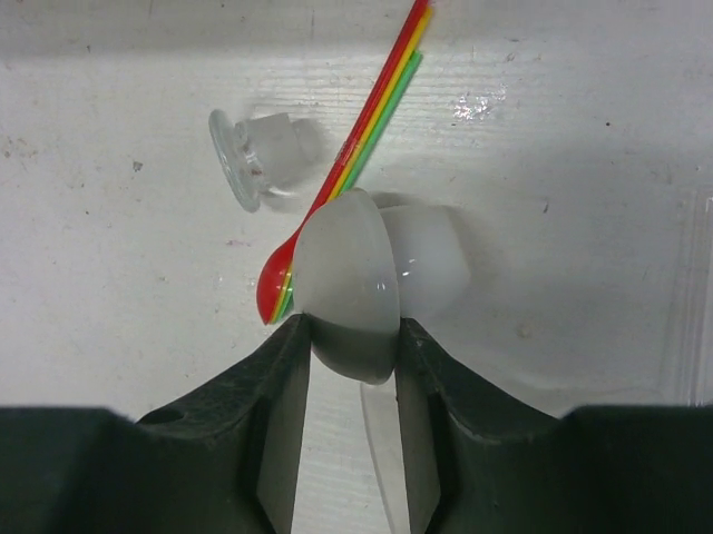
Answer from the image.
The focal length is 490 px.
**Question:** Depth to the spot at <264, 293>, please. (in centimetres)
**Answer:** 20.1 cm.

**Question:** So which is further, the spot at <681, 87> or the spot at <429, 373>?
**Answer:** The spot at <681, 87>.

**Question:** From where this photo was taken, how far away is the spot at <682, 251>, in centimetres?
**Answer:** 15.8 cm.

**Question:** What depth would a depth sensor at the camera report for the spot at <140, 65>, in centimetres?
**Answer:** 19.7 cm.

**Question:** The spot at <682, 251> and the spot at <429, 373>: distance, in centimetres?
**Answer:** 11.6 cm.

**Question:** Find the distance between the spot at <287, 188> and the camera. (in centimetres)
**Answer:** 19.1 cm.

